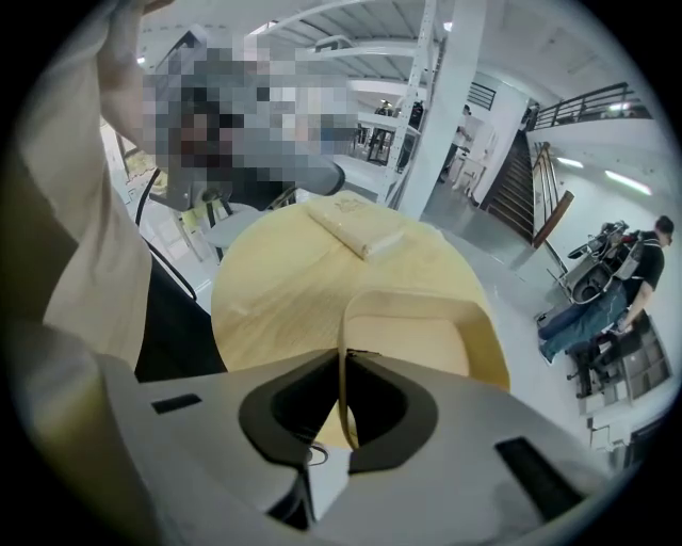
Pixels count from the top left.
the surface at x=359, y=259 vs the surface at x=209, y=291 farther: the surface at x=209, y=291
the surface at x=429, y=182 vs the surface at x=209, y=230 farther: the surface at x=429, y=182
the surface at x=224, y=247 vs the surface at x=390, y=221 farther: the surface at x=224, y=247
camera-to-surface at x=206, y=225 distance: 0.85 m
the surface at x=390, y=221 distance from the surface at x=429, y=182: 1.19 m
real distance the surface at x=209, y=230 to the surface at x=224, y=247: 0.20 m
